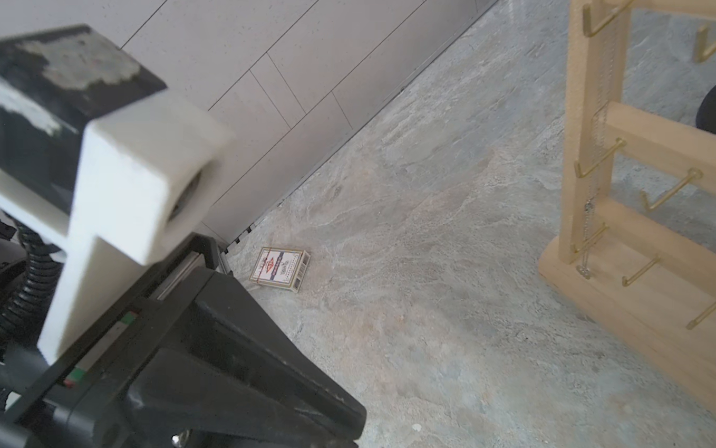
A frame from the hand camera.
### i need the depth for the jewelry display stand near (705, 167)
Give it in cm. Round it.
21 centimeters

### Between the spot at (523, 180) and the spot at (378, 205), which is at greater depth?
the spot at (378, 205)

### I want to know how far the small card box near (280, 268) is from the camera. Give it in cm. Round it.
54 centimeters

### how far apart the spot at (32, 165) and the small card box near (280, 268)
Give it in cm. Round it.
48 centimeters

